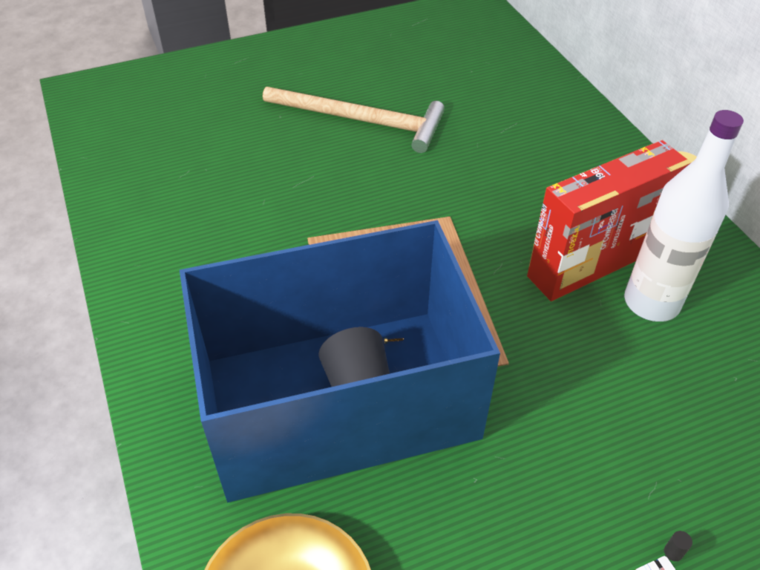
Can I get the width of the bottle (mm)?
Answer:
The bottle: about 74 millimeters.
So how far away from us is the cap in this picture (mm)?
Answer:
That's 790 millimeters.
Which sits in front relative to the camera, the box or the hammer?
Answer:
The box, by the look of it.
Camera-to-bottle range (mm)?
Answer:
I'd estimate 899 millimeters.
